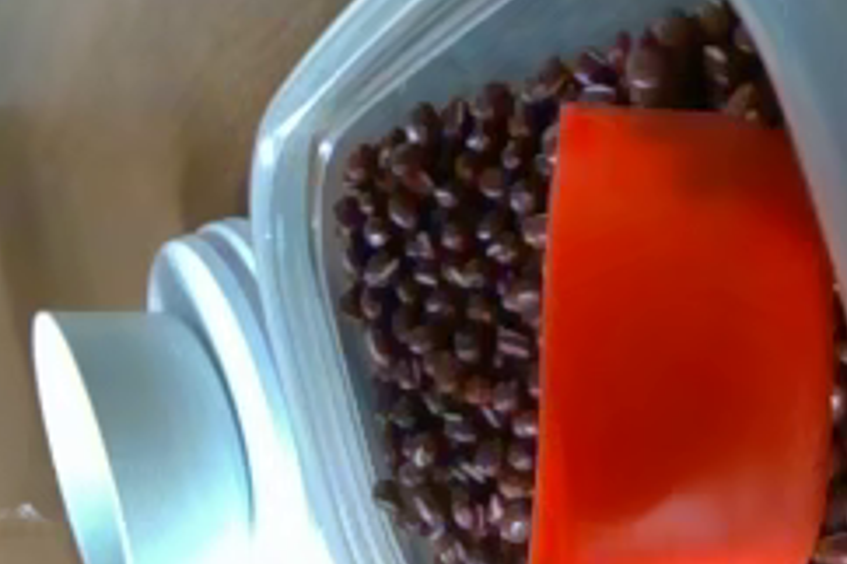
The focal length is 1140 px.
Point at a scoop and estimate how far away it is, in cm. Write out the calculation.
Position in the image: (687, 267)
Opposite edges: (543, 360), (830, 375)
Size in the image = sqrt((830 - 543)^2 + (375 - 360)^2) = 287 px
Physical size ≈ 2.8 cm
Distance = focal length * physical size / size in the image = 1140 * 2.8 / 287 = 11.1 cm
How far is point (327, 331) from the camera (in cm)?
22.3
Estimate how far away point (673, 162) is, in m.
0.114
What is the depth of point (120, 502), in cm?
35.7
